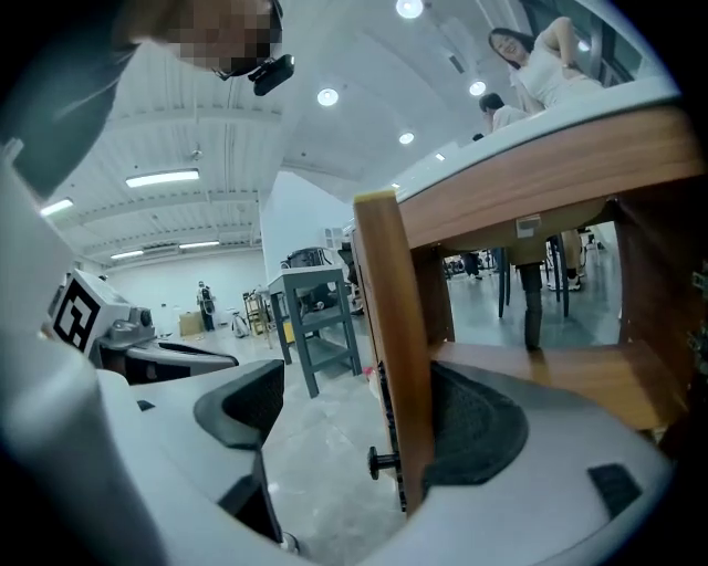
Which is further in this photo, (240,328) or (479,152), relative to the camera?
(240,328)

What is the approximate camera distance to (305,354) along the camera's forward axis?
0.875 meters

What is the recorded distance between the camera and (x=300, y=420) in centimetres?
67.8

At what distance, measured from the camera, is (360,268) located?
334mm

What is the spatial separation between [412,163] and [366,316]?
733.2 cm

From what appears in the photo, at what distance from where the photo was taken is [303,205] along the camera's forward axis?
3.707m

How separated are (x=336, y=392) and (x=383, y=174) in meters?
7.620

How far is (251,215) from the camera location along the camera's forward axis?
3622 millimetres

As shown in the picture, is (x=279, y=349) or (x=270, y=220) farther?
(x=270, y=220)

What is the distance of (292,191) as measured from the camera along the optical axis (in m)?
3.570

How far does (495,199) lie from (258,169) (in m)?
3.295

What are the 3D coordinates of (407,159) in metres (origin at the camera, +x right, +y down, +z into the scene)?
(2.138, -4.712, 5.474)

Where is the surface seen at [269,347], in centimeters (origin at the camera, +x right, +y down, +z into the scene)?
(-107.5, 86.3, 195.5)

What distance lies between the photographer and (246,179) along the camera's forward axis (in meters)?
2.418

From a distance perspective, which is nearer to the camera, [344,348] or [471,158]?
[471,158]

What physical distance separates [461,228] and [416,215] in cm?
6.7

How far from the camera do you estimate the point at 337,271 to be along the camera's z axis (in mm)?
1039
